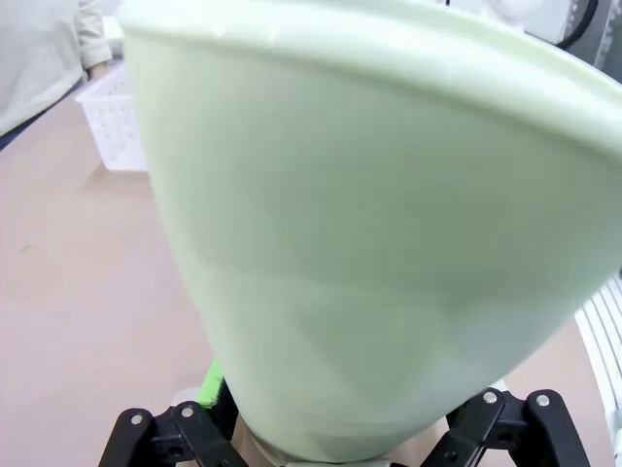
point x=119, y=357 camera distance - 16 cm
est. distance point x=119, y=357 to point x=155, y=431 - 9 cm
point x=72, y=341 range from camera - 16 cm
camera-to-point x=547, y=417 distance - 7 cm
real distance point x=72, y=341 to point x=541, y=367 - 28 cm
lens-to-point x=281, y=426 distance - 9 cm
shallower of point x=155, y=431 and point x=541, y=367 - Point x=155, y=431
